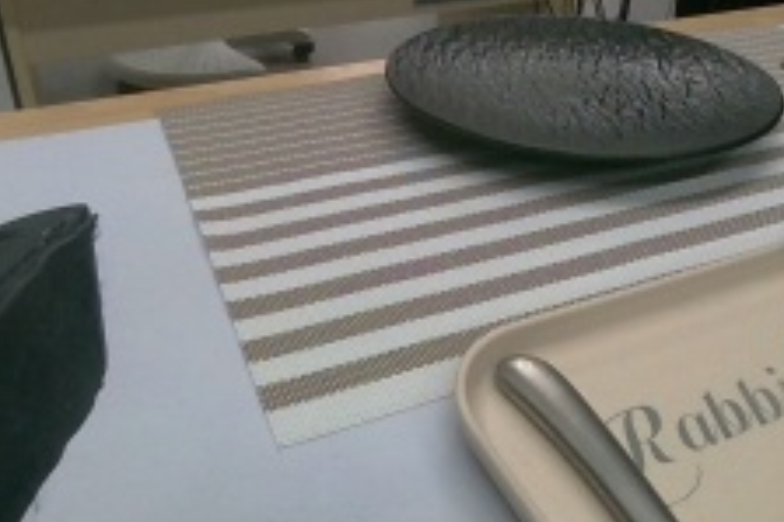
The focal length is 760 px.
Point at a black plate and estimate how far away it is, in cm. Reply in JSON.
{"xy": [582, 89], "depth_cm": 42.3}
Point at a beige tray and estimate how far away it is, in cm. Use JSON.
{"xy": [670, 352], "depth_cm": 24.5}
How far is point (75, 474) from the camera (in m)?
0.206
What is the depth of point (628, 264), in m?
0.292
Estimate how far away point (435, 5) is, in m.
1.626
